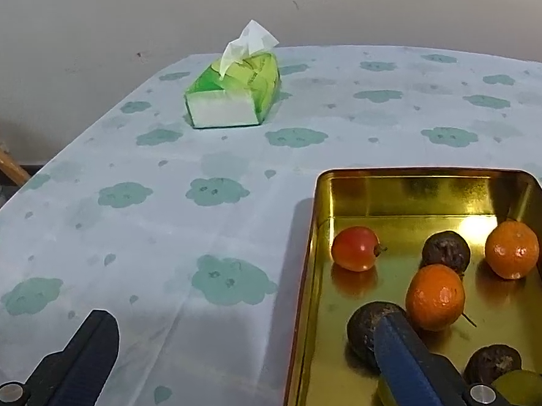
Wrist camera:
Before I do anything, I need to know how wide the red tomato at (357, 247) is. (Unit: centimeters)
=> 3.2
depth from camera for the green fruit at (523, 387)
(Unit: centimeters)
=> 12.5
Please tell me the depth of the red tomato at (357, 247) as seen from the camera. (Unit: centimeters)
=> 24.3
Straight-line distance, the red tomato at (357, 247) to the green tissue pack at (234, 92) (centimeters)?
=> 27.0
